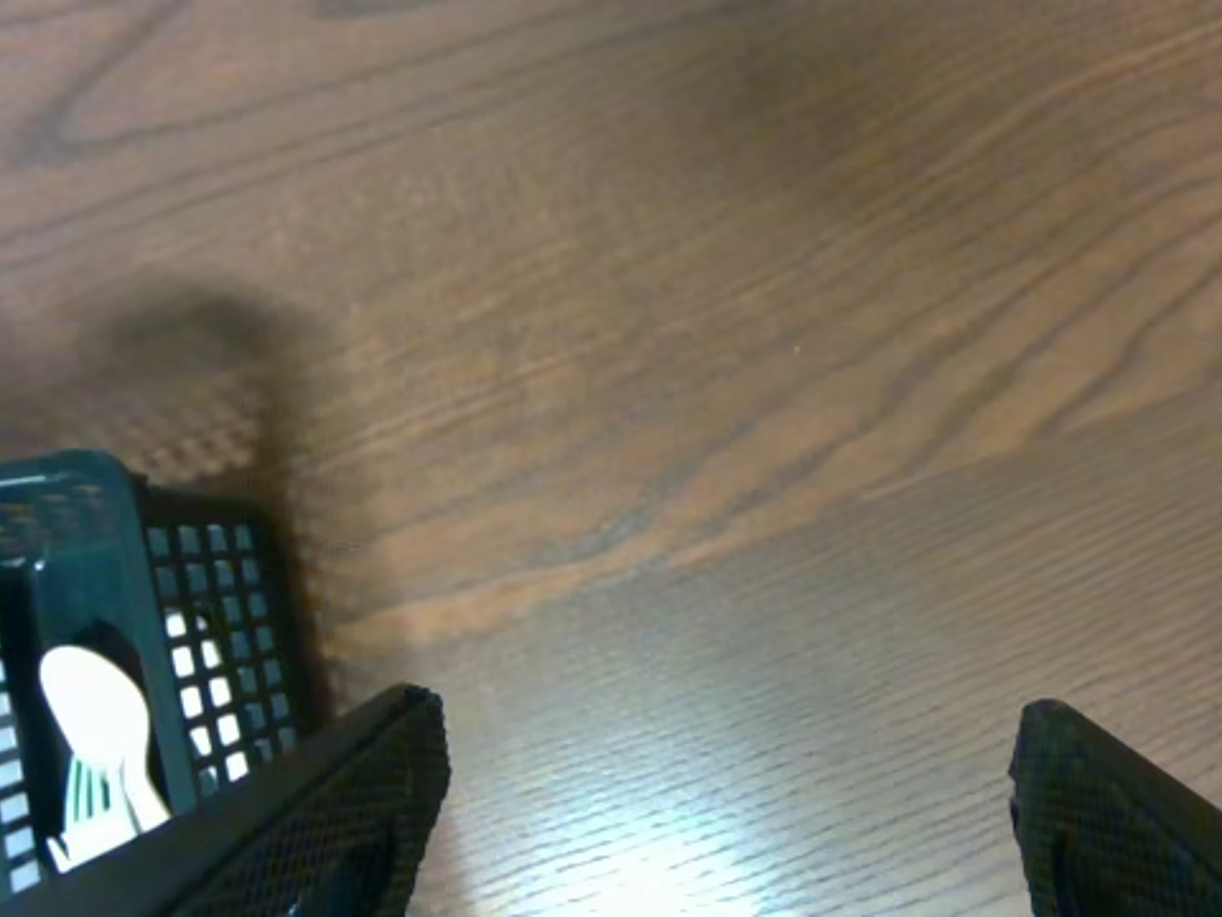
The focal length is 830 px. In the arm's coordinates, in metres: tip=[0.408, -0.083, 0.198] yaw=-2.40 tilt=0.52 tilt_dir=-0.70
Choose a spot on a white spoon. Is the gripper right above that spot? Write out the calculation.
White spoon: at (95, 696)
Where the gripper would land: (767, 597)
Error right in the image ≈ -0.250 m
Error up in the image ≈ -0.041 m
Image right, in the arm's axes = (cos(yaw), sin(yaw)) = (cos(-2.40), sin(-2.40)) = (-0.737, -0.675)
Image up, in the arm's axes = (-sin(yaw), cos(yaw)) = (0.675, -0.737)
Move = error right × image right + error up × image up = -0.250 × (-0.737, -0.675) + (-0.041) × (0.675, -0.737) = (0.157, 0.199) m
Goal = tip + move = (0.408, -0.083) + (0.157, 0.199) = (0.565, 0.116) m
Length of the move = √(0.157² + 0.199²) = 0.253 m
Lined up (within 0.02 m)? 0.253 ≥ 0.02, so no
